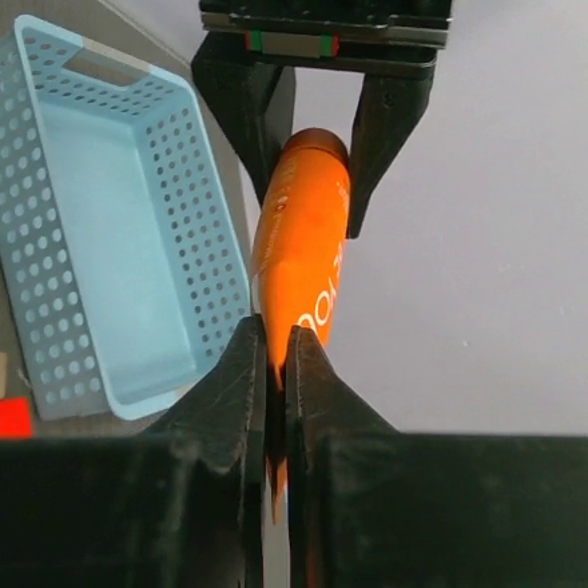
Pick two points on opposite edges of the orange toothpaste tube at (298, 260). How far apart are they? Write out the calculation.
Real size ≈ 2.4 cm
Opposite edges: (254, 254), (339, 267)
Apparent size = √((339 - 254)² + (267 - 254)²) = 86 px
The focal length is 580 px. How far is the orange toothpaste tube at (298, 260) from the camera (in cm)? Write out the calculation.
Depth = focal length × real size / apparent size = 580 × 2.4 / 86 = 16.2 cm
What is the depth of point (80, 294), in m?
0.377
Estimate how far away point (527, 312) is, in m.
0.594
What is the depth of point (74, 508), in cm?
3.1
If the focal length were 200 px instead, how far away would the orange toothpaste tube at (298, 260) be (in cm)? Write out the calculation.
Depth = focal length × real size / apparent size = 200 × 2.4 / 86 = 5.6 cm
